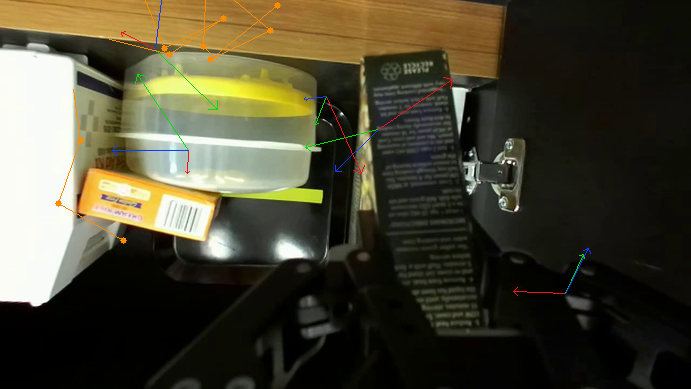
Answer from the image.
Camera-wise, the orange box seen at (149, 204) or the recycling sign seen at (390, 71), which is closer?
The recycling sign is closer.
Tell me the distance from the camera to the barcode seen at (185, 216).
Maybe 0.348 m.
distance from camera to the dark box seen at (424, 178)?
It's roughly 0.141 m from the lens.
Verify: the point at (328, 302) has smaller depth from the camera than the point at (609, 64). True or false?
true
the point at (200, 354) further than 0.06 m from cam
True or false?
true
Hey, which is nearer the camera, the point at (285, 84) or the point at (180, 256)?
The point at (285, 84), I think.
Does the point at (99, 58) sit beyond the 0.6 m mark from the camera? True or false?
false
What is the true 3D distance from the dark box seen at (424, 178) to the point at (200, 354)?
Looks like 0.091 m.
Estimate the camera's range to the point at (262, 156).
About 0.330 m.
